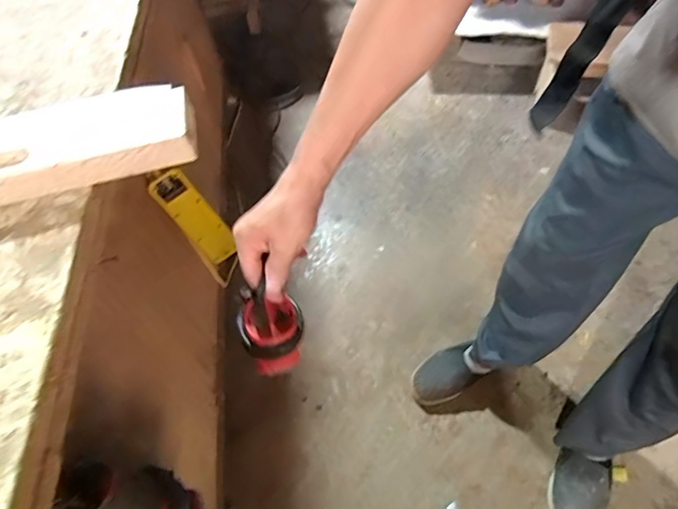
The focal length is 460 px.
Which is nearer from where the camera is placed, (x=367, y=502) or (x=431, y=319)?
(x=367, y=502)

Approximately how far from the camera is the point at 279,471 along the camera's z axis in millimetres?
1017

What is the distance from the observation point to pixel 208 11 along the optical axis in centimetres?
186.4

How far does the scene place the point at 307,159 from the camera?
436 mm

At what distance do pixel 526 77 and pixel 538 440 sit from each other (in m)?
1.366

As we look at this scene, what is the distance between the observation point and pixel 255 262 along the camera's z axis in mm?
462

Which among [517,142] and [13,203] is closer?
[13,203]

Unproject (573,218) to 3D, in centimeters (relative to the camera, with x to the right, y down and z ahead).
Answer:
(31.3, -4.8, 61.4)

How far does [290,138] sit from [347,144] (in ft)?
4.286

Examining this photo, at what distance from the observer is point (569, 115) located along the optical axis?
1730 mm

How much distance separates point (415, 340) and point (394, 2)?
91.4 centimetres

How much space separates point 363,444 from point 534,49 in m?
1.607

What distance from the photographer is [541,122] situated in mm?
472

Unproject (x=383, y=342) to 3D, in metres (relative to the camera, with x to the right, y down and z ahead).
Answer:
(0.113, 0.224, 1.174)

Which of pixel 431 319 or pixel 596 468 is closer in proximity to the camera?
pixel 596 468

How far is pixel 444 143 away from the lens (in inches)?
62.90

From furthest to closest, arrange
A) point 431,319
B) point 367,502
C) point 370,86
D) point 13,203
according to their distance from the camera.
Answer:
point 431,319
point 367,502
point 370,86
point 13,203

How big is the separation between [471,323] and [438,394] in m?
0.236

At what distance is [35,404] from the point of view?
0.261m

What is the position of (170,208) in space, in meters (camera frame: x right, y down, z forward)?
(-0.303, -0.083, 0.824)

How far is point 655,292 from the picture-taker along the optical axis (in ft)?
4.044

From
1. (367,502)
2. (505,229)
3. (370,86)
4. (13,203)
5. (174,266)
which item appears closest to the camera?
(13,203)

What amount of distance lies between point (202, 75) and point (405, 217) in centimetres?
76.7
